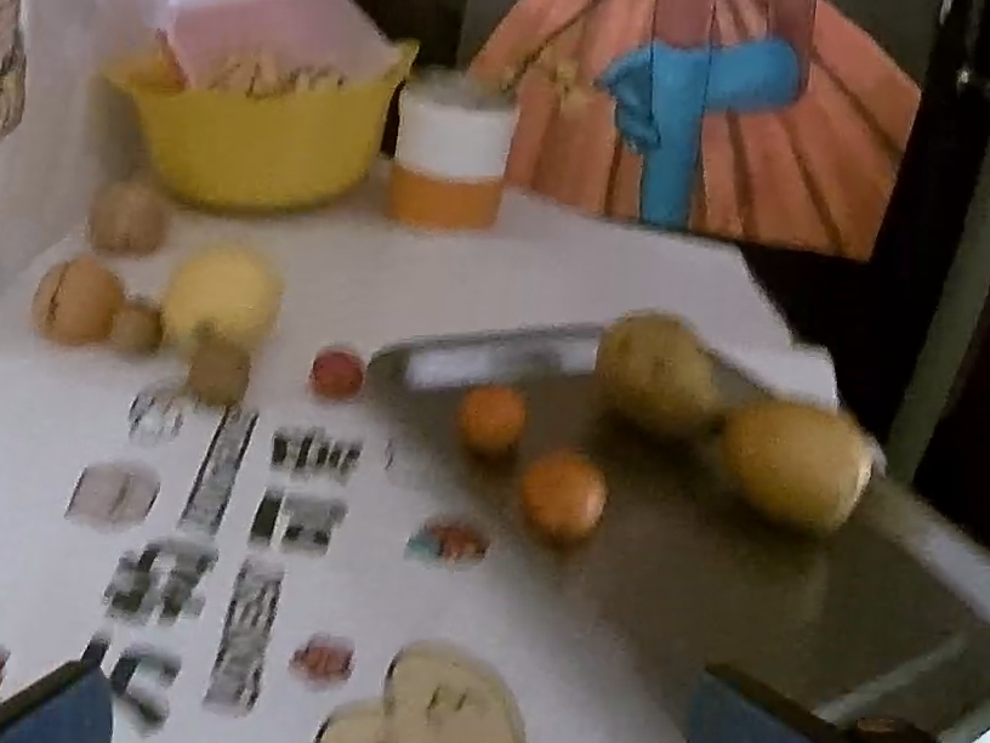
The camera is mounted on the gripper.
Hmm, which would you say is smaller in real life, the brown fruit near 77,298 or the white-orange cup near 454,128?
The brown fruit
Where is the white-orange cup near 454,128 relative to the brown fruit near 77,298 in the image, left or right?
Right
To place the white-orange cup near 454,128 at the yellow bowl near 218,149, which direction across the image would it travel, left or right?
Left
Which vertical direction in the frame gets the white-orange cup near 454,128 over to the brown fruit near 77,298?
Down
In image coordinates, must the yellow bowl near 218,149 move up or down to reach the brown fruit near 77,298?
Down
